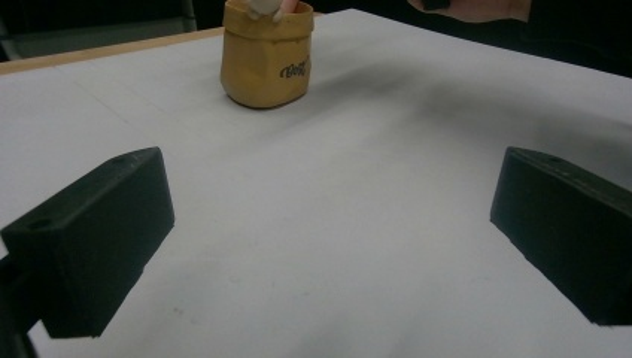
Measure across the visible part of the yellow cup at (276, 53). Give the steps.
Physical size ~ 7.3 cm
Opposite edges: (225, 52), (309, 55)
Apparent size = sqrt((309 - 225)**2 + (55 - 52)**2) = 84 px
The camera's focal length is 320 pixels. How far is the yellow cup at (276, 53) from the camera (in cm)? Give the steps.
Distance = focal length * physical size / apparent size = 320 * 7.3 / 84 = 27.8 cm
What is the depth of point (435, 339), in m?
0.14
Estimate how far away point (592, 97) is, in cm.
38.0
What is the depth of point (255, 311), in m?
0.14
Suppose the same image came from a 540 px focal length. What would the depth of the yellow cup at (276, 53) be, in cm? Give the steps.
Distance = focal length * physical size / apparent size = 540 * 7.3 / 84 = 46.9 cm
